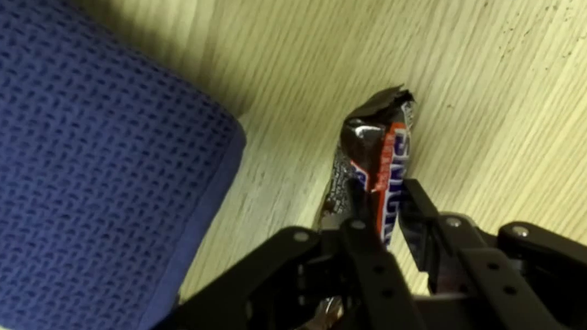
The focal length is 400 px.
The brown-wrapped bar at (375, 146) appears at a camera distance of 146 millimetres.
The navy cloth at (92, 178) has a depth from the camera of 137 millimetres.
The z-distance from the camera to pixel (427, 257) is 127 millimetres.
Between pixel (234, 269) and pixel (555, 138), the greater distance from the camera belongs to pixel (555, 138).
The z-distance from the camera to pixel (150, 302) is 142 millimetres.
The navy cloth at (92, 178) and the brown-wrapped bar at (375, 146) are 98 millimetres apart.
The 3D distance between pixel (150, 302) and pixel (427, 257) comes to 96 millimetres.
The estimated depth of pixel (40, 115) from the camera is 132 millimetres.
